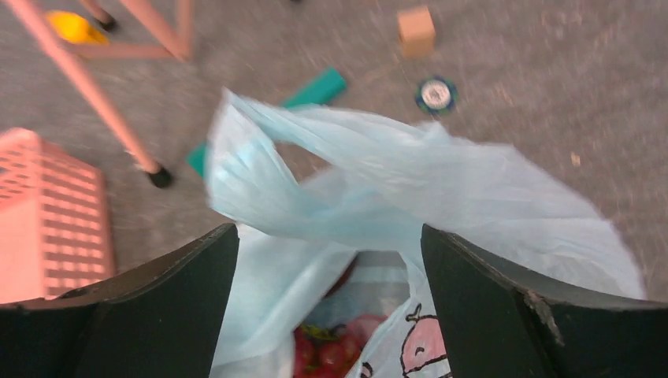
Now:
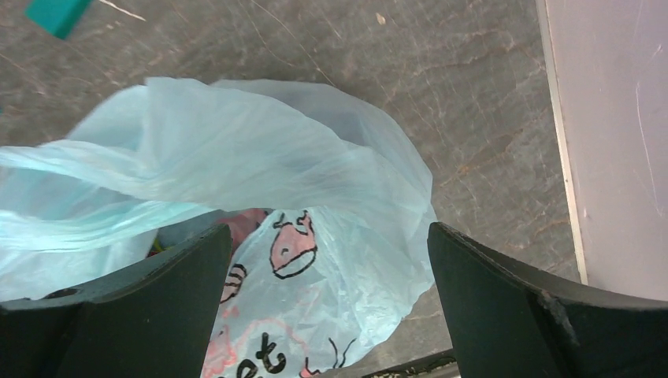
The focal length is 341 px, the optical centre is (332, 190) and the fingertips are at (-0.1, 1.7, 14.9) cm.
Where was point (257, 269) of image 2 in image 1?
[384, 369]
